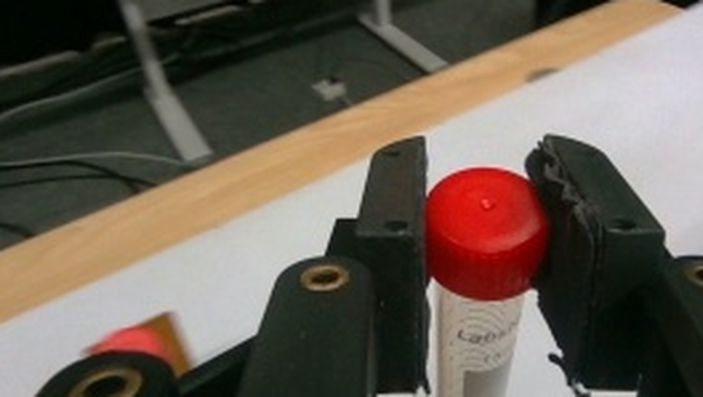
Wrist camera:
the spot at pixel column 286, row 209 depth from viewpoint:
0.43 meters
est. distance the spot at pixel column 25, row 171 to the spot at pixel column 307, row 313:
1.72 meters
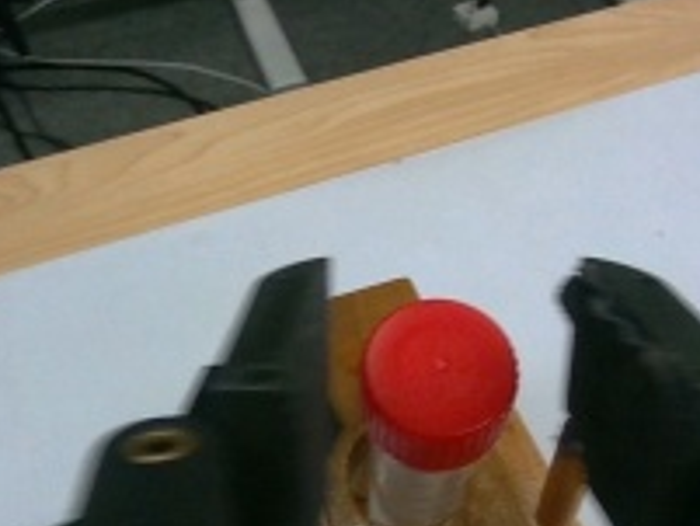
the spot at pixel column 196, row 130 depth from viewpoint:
0.39 meters
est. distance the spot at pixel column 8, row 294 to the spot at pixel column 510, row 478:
0.23 meters
